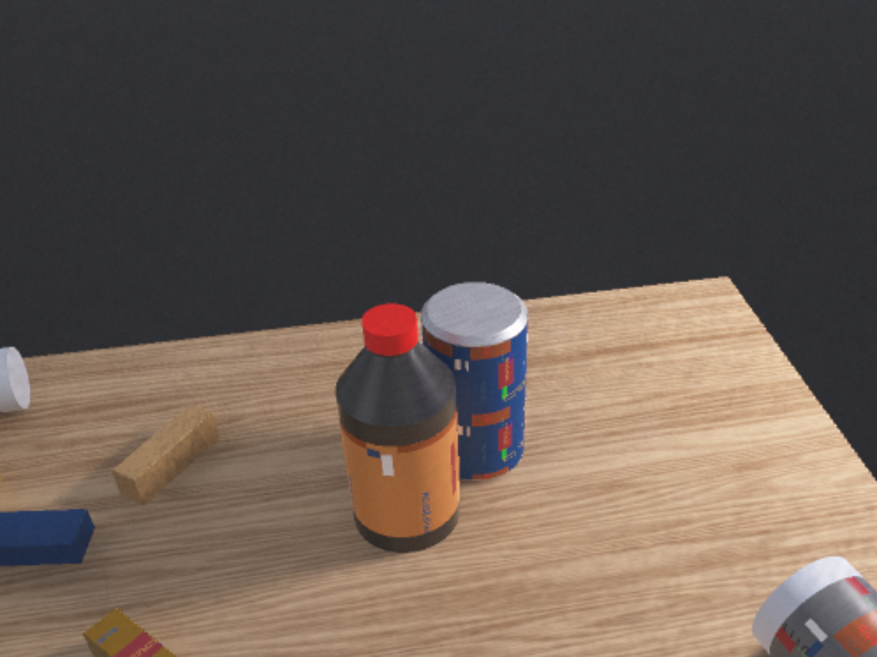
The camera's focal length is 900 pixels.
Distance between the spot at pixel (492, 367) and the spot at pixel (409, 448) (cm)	7.6
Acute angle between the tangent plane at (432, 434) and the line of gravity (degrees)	0
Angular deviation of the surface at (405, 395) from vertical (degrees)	35
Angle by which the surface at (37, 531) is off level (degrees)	0
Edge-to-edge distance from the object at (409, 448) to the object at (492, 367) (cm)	0.5
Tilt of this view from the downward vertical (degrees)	54
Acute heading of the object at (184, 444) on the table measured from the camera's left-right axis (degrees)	60
